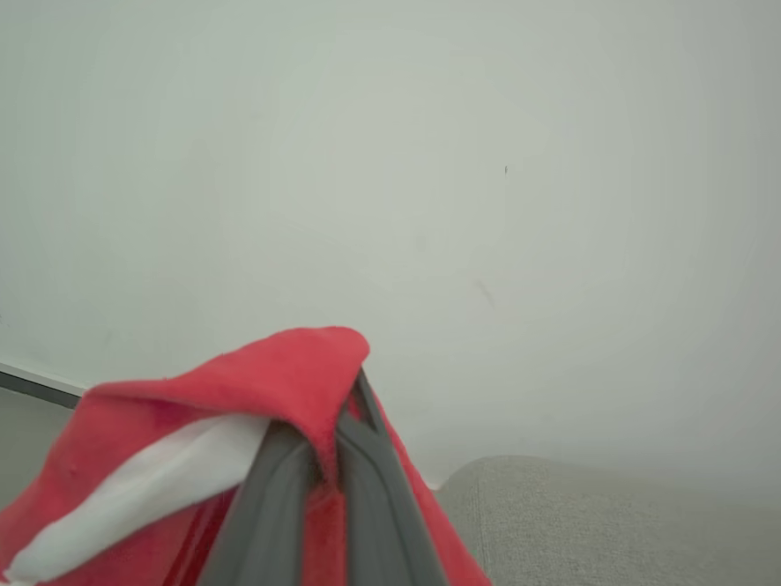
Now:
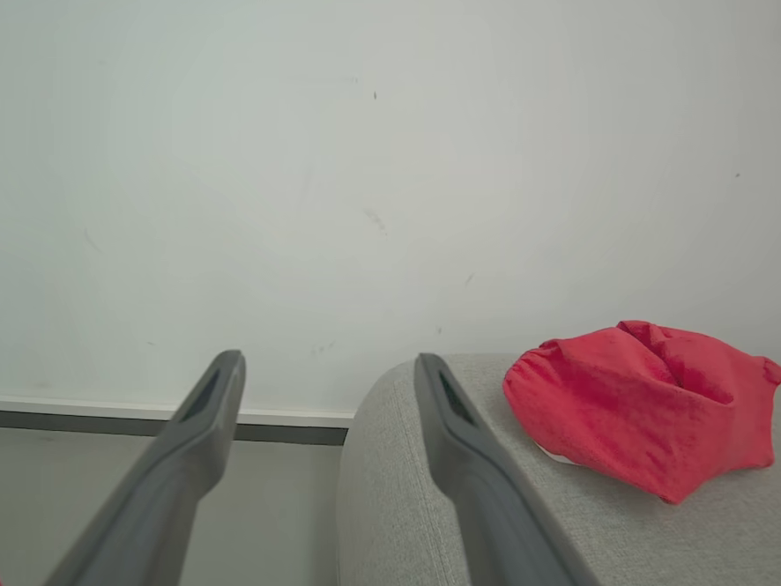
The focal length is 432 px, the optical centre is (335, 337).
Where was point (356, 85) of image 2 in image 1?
[492, 161]
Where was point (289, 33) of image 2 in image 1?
[432, 105]
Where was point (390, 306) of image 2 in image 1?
[489, 383]
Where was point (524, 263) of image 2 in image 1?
[652, 365]
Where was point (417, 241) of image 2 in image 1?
[531, 323]
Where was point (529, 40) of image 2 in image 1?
[693, 131]
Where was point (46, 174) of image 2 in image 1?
[188, 209]
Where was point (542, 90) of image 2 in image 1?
[702, 185]
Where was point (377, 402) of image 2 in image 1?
[459, 498]
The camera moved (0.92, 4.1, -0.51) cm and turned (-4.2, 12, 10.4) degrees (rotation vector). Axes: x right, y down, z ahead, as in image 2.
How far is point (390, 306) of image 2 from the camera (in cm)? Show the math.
Same point in image 1: (489, 383)
Lens distortion: small
With the camera's turn undone = (489, 383) rotated by (4.2, -12, -10.4) degrees = (395, 331)
Shift in y = 331 - 306 = 25 px
Pixels from centre = 331 - 337 = -6 px
Depth = (focal length · move down - pixels from centre · move ahead) / shift = (432 · 4.1 - (-6) · (-0.51)) / 25 = (1771.2 - 3.06) / 25 = 1768.14 / 25 = 70.7 cm
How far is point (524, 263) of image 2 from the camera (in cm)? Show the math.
Same point in image 1: (652, 365)
Lens distortion: too large to triangulate
Depth by eye ≈ 66.6 cm
